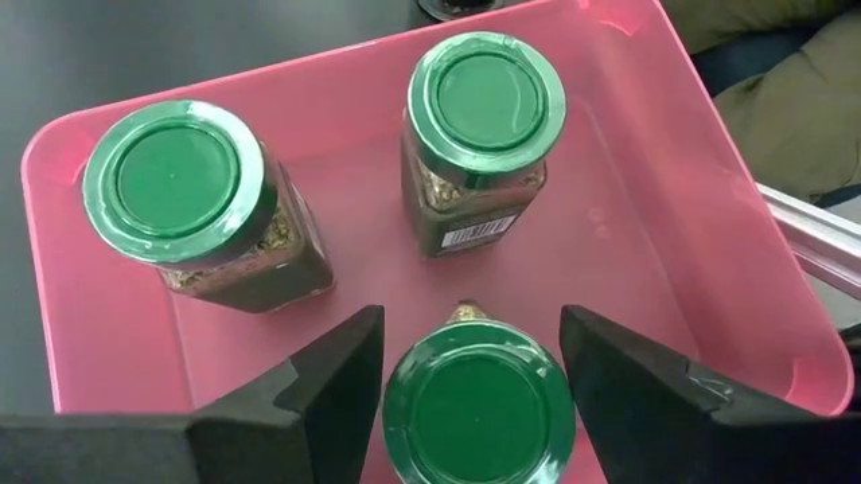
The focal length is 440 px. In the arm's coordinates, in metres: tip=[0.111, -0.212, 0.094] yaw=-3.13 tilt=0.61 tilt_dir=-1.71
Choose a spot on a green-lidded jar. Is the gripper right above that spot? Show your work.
Green-lidded jar: pixel (478, 412)
Spot straight below the gripper: (474, 322)
Gap right in the image: about -0.003 m
Gap up in the image: about -0.020 m
Image right, in the arm's axes = (cos(yaw), sin(yaw)) = (cos(-3.13), sin(-3.13)) = (-1.000, -0.012)
Image up, in the arm's axes = (-sin(yaw), cos(yaw)) = (0.012, -1.000)
Move = gap right * image right + gap up * image up = -0.003 * (-1.000, -0.012) + (-0.020) * (0.012, -1.000) = (0.003, 0.020) m
Goal = tip + move = (0.111, -0.212) + (0.003, 0.020) = (0.114, -0.192) m
Length of the move = sqrt(0.003^2 + 0.020^2) = 0.02022 m
Lined up (within 0.02 m)? 0.02022 >= 0.02, so no
